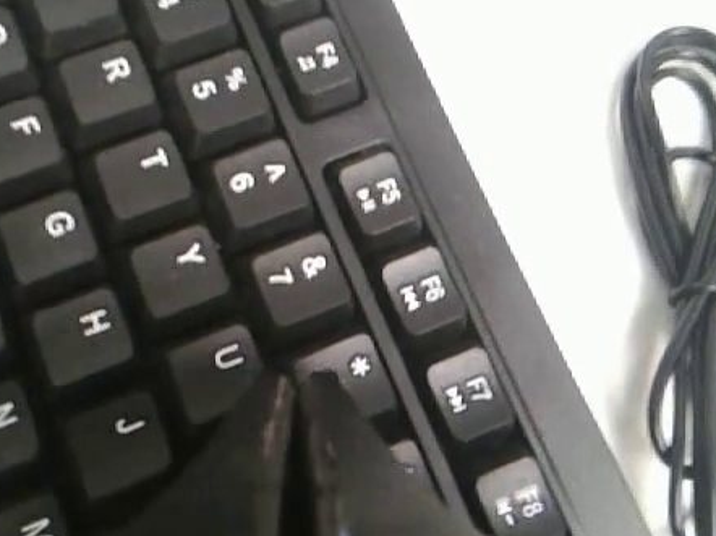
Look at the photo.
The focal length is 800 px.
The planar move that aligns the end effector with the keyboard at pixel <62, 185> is 4.1 cm to the left and 3.4 cm up.
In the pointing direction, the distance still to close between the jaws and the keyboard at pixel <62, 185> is 3.8 cm.
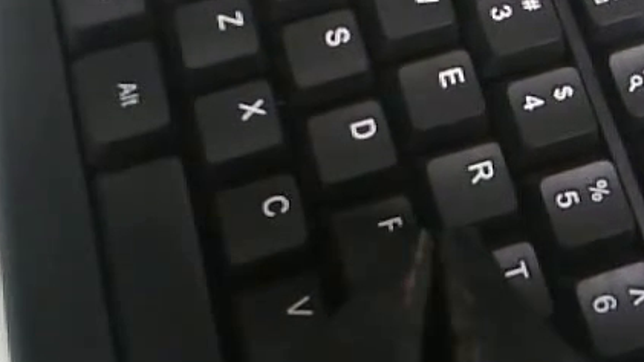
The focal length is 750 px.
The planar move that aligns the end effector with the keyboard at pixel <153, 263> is 5.0 cm to the left and 0.1 cm up.
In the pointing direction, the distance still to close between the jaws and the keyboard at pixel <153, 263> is 1.7 cm.
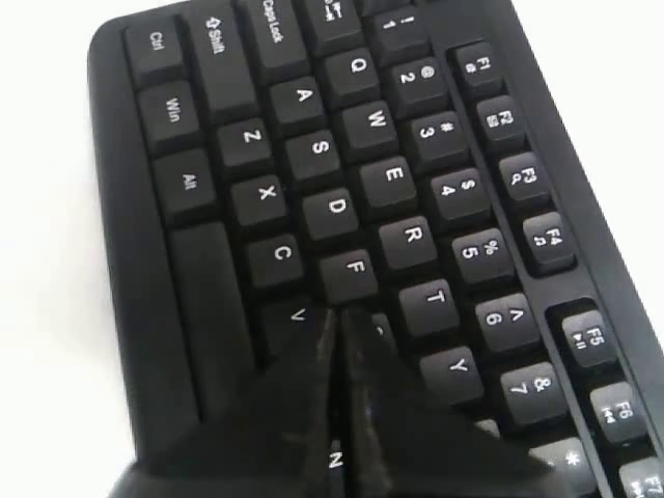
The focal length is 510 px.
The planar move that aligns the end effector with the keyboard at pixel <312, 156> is 0.7 cm to the left and 4.0 cm up.
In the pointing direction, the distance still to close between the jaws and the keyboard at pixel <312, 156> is 5.1 cm.
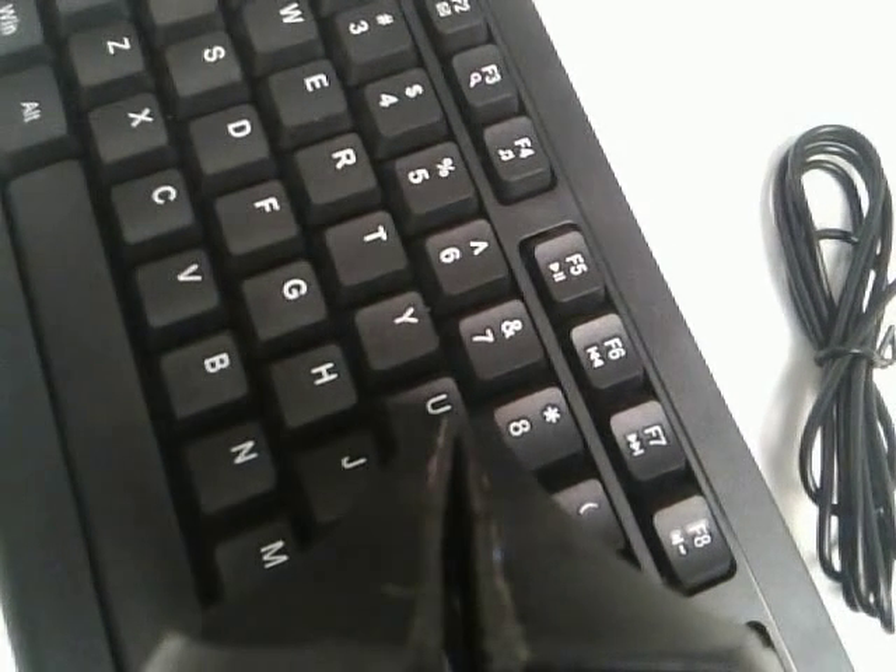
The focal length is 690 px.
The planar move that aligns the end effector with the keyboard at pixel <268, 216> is 3.9 cm to the left and 4.1 cm up.
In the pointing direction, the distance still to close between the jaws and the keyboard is 4.2 cm.
